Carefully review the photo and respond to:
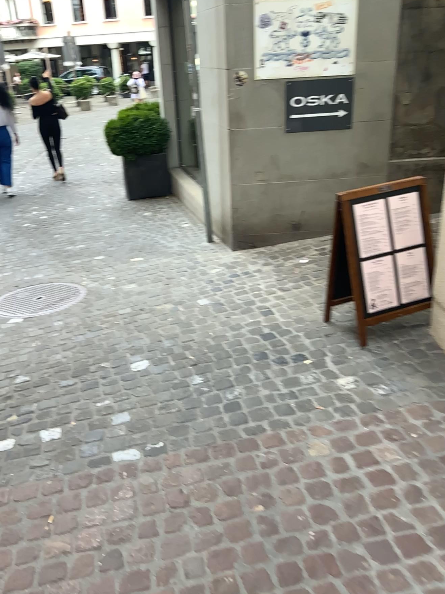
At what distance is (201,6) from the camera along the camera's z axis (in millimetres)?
4368

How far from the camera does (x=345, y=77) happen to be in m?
4.38

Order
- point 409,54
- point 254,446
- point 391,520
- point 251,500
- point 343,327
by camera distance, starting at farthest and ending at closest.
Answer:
1. point 409,54
2. point 343,327
3. point 254,446
4. point 251,500
5. point 391,520

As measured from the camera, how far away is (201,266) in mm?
4596

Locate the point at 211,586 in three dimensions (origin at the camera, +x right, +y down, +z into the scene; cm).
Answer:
(-4, 90, 170)

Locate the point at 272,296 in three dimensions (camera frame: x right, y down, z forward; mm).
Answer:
(349, -4, 3801)

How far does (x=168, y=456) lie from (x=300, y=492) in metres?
0.59

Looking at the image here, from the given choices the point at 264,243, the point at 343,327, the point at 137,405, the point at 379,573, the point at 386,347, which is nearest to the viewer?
the point at 379,573

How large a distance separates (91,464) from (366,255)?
1761 millimetres

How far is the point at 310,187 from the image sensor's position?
188 inches

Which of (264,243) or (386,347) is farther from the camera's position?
(264,243)

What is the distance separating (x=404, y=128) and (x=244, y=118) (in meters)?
1.34

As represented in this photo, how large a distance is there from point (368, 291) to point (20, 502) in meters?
2.01

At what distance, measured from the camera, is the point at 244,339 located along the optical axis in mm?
3241

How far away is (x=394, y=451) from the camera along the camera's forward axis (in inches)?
87.7

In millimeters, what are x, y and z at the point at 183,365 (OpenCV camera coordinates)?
(-220, 382, 3042)

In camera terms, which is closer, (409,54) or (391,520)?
(391,520)

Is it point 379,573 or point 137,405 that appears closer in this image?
point 379,573

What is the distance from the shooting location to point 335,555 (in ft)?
5.83

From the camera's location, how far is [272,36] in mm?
4241

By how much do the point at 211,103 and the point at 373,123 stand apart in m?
1.40

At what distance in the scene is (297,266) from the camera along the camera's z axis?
14.3ft

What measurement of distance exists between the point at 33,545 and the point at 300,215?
11.9ft
